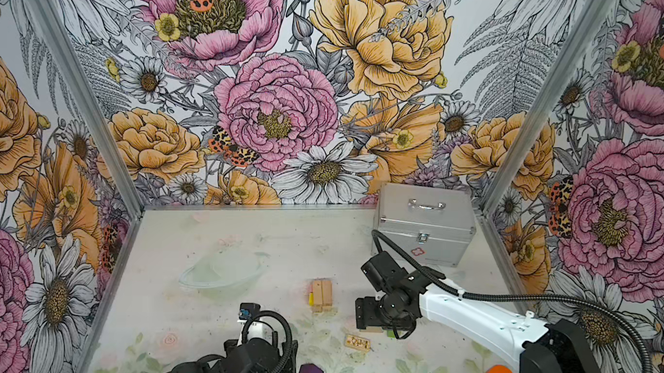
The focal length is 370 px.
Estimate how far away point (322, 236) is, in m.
1.157
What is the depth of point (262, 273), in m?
1.084
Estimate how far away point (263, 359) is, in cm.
55.5
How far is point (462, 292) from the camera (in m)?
0.561
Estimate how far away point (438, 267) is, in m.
1.087
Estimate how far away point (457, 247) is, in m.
1.023
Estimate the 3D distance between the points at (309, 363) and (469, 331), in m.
0.447
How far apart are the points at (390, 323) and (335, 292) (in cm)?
28.4
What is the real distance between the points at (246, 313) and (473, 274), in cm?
73.9
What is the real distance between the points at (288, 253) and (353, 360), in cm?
36.9
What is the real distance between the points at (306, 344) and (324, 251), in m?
0.308
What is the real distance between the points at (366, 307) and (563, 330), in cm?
38.2
